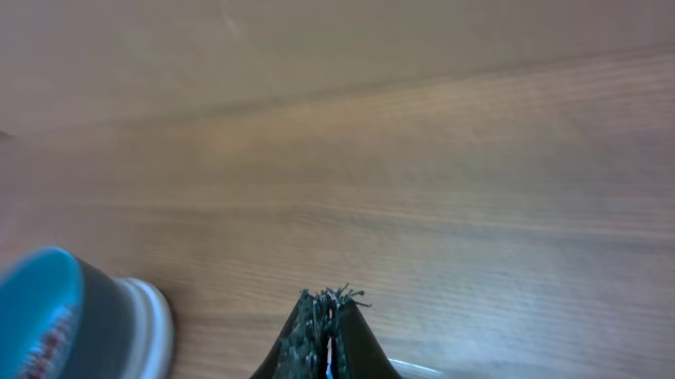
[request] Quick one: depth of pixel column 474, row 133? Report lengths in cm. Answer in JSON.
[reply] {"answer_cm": 31.0}
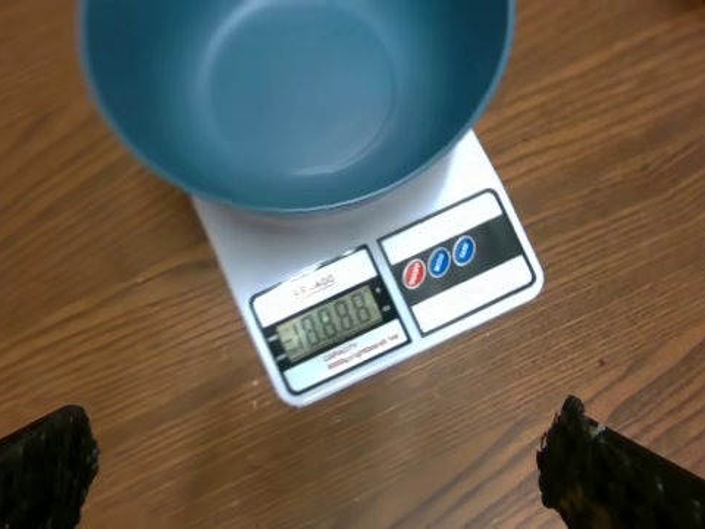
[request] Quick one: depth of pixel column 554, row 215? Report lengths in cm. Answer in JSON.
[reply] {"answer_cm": 27.5}
